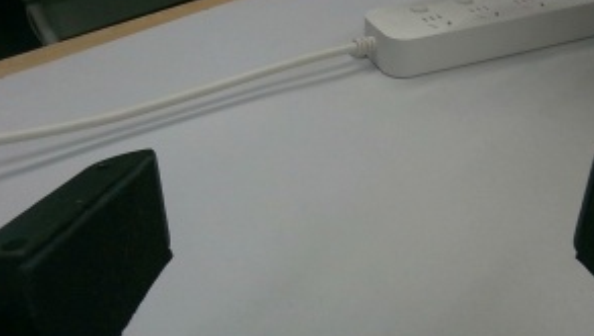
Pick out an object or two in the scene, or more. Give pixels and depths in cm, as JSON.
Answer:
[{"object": "strip", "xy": [487, 25], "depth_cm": 32.3}]

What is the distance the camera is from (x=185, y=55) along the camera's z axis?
1.349 ft

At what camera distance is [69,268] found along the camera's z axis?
6.9 centimetres

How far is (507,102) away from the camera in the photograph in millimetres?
293

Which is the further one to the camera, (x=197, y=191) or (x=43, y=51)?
(x=43, y=51)

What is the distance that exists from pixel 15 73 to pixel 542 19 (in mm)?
453

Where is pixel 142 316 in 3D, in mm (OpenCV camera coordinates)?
(-67, 66, 197)

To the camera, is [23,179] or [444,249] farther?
[23,179]

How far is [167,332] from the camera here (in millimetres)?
188

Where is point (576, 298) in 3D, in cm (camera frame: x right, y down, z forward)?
(11.8, 5.5, 17.2)

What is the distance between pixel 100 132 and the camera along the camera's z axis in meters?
0.322

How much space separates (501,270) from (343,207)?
8.5 centimetres

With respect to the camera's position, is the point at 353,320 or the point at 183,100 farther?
the point at 183,100

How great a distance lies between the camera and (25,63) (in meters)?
0.440

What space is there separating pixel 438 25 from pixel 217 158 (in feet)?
0.635

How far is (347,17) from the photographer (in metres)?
0.446

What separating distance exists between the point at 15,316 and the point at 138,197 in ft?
0.096

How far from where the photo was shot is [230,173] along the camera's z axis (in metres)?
0.268
